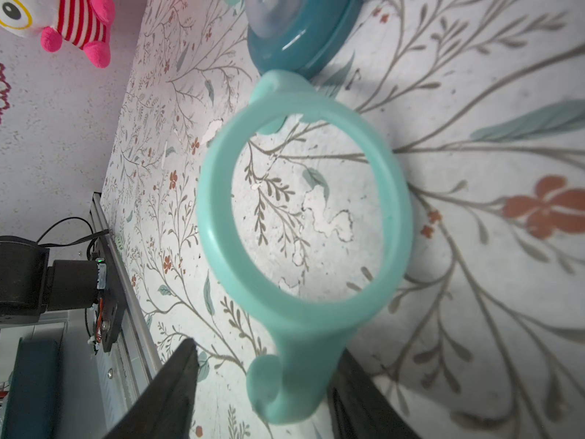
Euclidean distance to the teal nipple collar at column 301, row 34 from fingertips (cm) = 13
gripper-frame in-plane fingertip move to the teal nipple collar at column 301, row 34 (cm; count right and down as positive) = 2, -11
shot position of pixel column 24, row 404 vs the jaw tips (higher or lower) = lower
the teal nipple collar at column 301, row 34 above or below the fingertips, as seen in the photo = above
